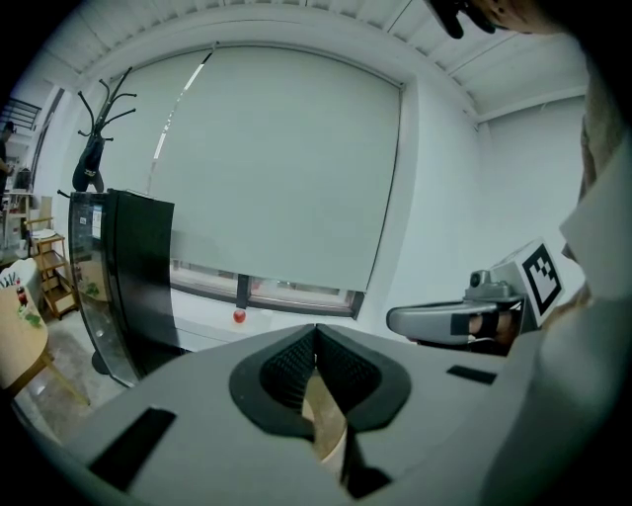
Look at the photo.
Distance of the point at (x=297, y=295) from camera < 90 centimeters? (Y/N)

N

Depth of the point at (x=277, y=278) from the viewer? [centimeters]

93.3 centimeters

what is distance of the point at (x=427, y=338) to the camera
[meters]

0.109 meters

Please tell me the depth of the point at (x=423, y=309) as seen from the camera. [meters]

0.121 meters

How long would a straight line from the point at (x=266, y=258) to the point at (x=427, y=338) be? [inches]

35.1 inches

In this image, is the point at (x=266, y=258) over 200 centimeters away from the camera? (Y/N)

N

